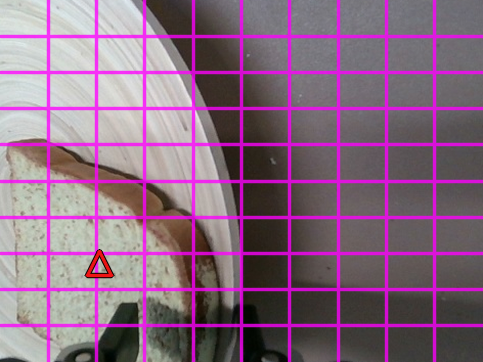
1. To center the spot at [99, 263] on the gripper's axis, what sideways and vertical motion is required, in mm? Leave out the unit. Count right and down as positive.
[-40, -22]
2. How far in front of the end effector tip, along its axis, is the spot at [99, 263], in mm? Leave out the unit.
15
